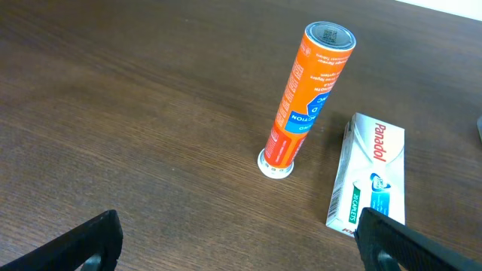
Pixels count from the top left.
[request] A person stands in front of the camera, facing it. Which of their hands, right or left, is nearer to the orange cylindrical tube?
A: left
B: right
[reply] A
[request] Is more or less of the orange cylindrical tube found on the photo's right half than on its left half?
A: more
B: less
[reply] A
